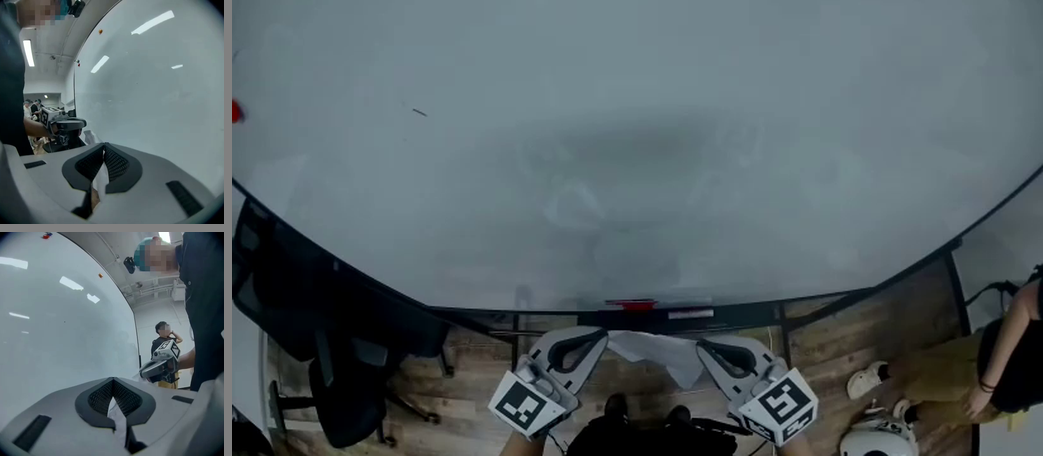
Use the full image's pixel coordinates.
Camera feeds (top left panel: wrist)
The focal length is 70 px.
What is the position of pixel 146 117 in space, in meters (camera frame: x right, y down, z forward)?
(0.080, 0.014, 0.149)

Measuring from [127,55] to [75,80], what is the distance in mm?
599

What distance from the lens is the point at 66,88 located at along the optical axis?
8.129 ft

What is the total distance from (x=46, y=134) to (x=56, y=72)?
3.721m

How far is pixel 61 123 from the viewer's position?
19.1cm

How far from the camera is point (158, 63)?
0.357 feet

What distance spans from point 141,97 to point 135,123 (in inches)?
2.65

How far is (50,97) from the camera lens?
2.773 m

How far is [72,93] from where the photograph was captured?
184.1 cm

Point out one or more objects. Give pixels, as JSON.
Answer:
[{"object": "paper", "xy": [98, 180]}]

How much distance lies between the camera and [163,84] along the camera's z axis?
0.112 meters

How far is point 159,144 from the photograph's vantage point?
12.7cm

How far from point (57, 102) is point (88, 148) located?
436.8 centimetres

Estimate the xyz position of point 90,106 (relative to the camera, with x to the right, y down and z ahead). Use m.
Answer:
(-0.119, -0.030, 0.352)

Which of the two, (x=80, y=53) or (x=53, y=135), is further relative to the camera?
(x=80, y=53)

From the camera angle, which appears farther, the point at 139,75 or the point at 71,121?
the point at 71,121

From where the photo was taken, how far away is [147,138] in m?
0.148

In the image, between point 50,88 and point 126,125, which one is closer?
point 126,125
